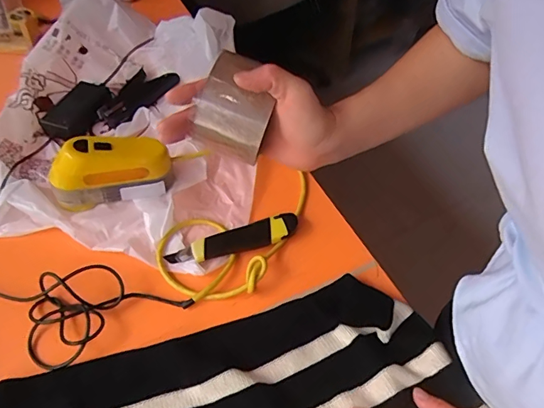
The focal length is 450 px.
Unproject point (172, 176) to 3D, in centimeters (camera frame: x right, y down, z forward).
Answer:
(-14.5, -4.0, 66.1)

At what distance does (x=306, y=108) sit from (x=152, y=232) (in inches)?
12.21

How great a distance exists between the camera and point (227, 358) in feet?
1.636

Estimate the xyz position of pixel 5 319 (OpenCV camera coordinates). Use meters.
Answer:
(-0.309, 0.134, 0.529)

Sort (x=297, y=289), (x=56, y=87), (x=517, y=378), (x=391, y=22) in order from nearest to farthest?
1. (x=517, y=378)
2. (x=297, y=289)
3. (x=56, y=87)
4. (x=391, y=22)

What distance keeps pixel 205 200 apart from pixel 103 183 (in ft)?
0.455

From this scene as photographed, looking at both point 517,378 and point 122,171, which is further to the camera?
point 122,171

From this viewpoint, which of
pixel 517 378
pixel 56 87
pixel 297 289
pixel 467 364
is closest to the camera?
pixel 517 378

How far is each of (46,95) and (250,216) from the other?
0.426m

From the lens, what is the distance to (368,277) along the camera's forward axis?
57.6 cm

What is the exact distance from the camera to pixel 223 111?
1.265ft

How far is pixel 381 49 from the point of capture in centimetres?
213.7

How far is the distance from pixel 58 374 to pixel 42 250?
6.94 inches

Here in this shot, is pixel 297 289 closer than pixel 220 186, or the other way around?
pixel 297 289

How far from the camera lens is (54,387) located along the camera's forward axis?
47.6 centimetres

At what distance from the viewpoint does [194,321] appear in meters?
0.541

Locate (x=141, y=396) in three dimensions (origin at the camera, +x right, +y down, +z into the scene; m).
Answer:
(-0.135, 0.199, 0.472)

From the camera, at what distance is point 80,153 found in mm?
588

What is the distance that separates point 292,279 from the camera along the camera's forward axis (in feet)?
1.879

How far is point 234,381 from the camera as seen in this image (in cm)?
46.8

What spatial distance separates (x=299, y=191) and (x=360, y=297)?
0.196 metres

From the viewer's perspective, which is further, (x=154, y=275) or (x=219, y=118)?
(x=154, y=275)

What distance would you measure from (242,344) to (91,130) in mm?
436
